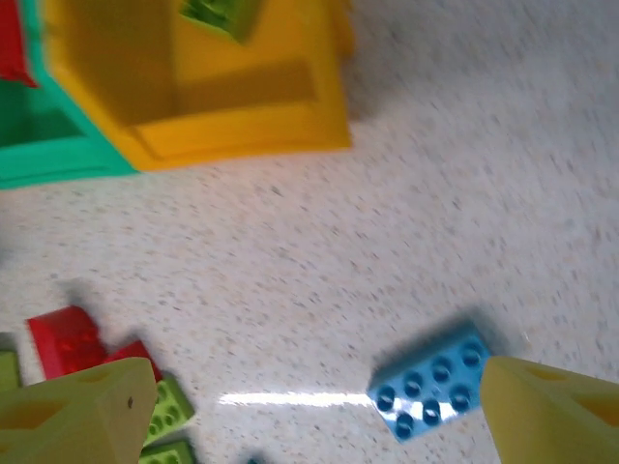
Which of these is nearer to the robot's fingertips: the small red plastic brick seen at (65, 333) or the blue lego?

The blue lego is nearest.

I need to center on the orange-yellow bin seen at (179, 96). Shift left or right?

It's left for the orange-yellow bin.

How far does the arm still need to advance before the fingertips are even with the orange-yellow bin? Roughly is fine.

About 17 cm.

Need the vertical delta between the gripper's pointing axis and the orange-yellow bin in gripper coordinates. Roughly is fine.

Should be 5 cm up.

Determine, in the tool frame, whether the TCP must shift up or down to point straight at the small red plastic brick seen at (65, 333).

You'd move down.

